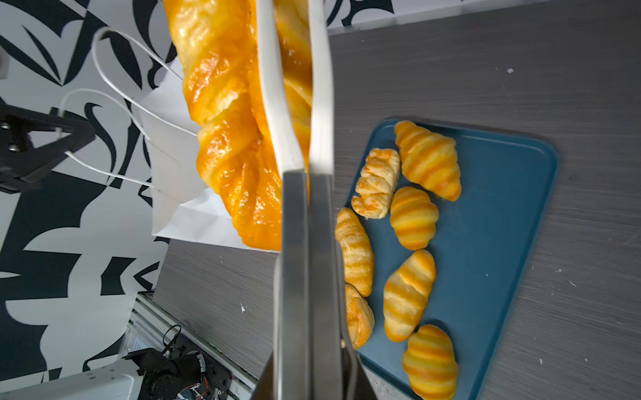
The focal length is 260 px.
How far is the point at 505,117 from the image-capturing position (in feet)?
1.320

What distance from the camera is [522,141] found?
379 millimetres

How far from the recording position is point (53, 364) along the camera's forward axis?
0.575 m

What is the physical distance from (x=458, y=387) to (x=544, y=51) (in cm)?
47.1

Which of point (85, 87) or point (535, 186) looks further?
point (85, 87)

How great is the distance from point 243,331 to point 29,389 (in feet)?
1.008

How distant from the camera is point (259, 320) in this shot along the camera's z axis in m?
0.514

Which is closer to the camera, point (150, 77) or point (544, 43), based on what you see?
point (544, 43)

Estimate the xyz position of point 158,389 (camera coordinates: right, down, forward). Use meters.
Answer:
(-0.290, 0.318, 0.434)

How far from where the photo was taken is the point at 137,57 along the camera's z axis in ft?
2.120

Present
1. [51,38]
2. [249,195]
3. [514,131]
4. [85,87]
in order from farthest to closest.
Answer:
[85,87]
[51,38]
[514,131]
[249,195]

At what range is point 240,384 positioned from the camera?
0.497 metres

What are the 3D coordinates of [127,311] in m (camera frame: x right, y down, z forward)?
(-0.554, 0.301, 0.703)

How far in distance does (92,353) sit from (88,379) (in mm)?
399

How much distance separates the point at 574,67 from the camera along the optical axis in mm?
379

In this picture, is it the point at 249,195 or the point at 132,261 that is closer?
the point at 249,195

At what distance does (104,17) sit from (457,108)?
0.764m

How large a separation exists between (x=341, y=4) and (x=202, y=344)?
765mm

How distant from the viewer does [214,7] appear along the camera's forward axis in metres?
0.115

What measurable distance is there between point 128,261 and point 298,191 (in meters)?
0.825

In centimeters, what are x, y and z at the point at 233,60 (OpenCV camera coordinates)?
(-3.9, -5.8, 11.5)

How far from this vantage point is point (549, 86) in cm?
38.7

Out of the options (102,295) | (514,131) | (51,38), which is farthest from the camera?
(102,295)
